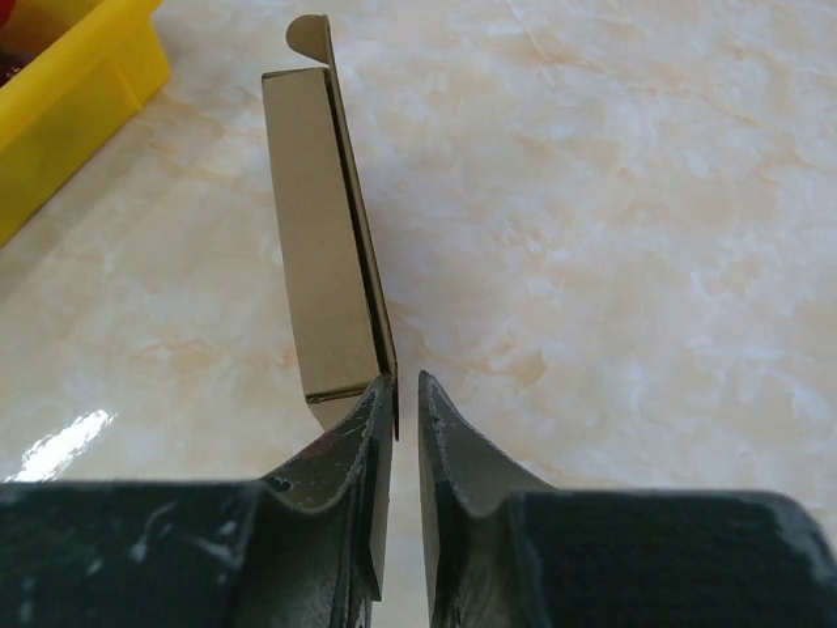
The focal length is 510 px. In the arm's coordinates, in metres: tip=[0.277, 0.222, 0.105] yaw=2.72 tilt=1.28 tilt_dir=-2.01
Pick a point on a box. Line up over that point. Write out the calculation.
Box: pixel (335, 293)
Going straight down, the gripper lands at: (394, 442)
Error right in the image ≈ -0.022 m
Error up in the image ≈ 0.033 m
Image right, in the arm's axes = (cos(yaw), sin(yaw)) = (cos(2.72), sin(2.72)) = (-0.912, 0.409)
Image up, in the arm's axes = (-sin(yaw), cos(yaw)) = (-0.409, -0.912)
Move = error right · image right + error up · image up = -0.022 · (-0.912, 0.409) + 0.033 · (-0.409, -0.912) = (0.007, -0.039) m
Goal = tip + move = (0.277, 0.222) + (0.007, -0.039) = (0.284, 0.183) m
Distance to move = √(0.007² + (-0.039)²) = 0.040 m
Lined up already (within 0.02 m)? 0.040 ≥ 0.02, so no
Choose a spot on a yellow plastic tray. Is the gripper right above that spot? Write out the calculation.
Yellow plastic tray: pixel (100, 64)
Going straight down, the gripper lands at: (394, 442)
Error right in the image ≈ -0.143 m
Error up in the image ≈ 0.162 m
Image right, in the arm's axes = (cos(yaw), sin(yaw)) = (cos(2.72), sin(2.72)) = (-0.912, 0.409)
Image up, in the arm's axes = (-sin(yaw), cos(yaw)) = (-0.409, -0.912)
Move = error right · image right + error up · image up = -0.143 · (-0.912, 0.409) + 0.162 · (-0.409, -0.912) = (0.064, -0.206) m
Goal = tip + move = (0.277, 0.222) + (0.064, -0.206) = (0.341, 0.016) m
Distance to move = √(0.064² + (-0.206)²) = 0.216 m
Lined up (within 0.02 m)? 0.216 ≥ 0.02, so no
